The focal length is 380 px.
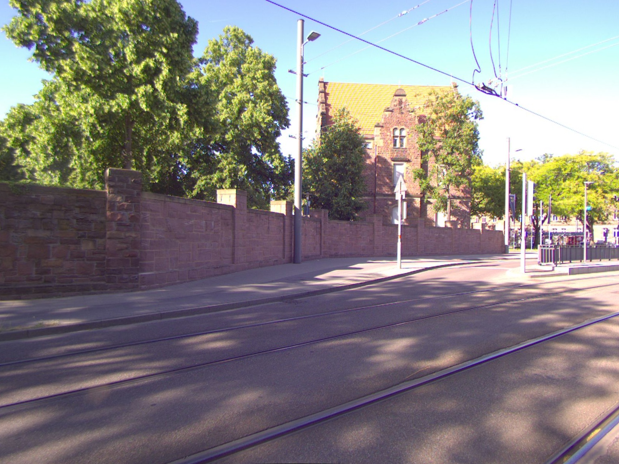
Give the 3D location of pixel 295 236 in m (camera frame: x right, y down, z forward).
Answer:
(-0.64, 0.18, 16.98)

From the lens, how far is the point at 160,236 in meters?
9.71

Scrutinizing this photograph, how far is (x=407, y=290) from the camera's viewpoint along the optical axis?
10581mm

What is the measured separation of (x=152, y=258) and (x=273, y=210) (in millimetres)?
6978

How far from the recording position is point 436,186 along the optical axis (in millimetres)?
38436

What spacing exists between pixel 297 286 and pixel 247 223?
461cm

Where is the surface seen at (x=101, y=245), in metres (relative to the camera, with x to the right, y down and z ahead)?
(-4.79, 0.30, 8.65)

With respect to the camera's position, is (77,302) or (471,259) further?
(471,259)

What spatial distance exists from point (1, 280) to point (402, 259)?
1689 cm

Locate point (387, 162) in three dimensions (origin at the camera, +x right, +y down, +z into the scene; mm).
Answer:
(8818, -7568, 43713)

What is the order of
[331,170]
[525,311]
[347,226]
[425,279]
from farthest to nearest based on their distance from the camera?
[331,170], [347,226], [425,279], [525,311]

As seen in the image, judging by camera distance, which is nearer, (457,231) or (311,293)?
(311,293)

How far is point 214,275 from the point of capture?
11.4 m

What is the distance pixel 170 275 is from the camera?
32.6 feet

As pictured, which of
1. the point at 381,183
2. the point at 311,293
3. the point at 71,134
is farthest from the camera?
the point at 381,183

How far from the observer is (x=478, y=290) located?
422 inches

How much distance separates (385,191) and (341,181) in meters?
18.7

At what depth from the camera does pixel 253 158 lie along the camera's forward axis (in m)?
33.7

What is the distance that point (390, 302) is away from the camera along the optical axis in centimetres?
880

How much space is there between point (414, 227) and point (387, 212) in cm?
1621

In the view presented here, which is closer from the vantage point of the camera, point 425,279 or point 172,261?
point 172,261

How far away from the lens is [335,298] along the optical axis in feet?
29.8

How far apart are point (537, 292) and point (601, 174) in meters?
51.2
